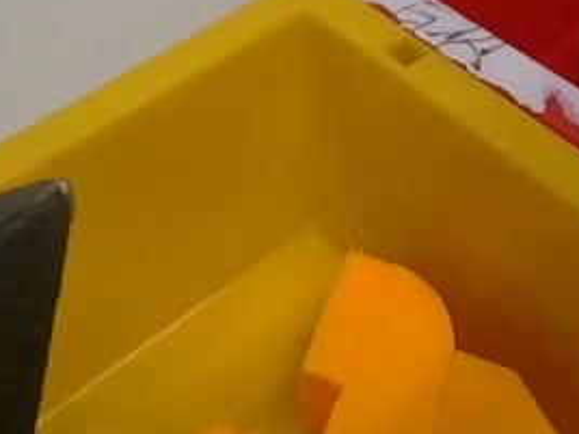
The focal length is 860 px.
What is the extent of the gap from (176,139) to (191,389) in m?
0.06

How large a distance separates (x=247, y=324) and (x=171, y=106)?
65 millimetres

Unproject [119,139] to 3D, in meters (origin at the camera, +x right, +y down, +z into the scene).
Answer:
(-0.032, -0.015, 0.160)

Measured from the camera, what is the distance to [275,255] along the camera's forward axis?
0.712 ft

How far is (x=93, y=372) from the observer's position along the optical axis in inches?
7.79

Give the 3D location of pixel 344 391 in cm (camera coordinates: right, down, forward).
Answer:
(1.1, 3.4, 17.0)

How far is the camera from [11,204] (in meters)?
0.09

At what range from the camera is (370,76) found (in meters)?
0.17

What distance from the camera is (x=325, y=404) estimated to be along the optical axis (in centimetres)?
17.9

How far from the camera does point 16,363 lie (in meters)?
0.08

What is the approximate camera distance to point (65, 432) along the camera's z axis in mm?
192

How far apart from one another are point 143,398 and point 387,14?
0.10 m

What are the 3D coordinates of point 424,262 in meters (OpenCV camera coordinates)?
(0.030, 0.010, 0.191)

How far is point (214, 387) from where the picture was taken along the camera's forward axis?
198 mm

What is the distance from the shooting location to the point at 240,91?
6.86 inches
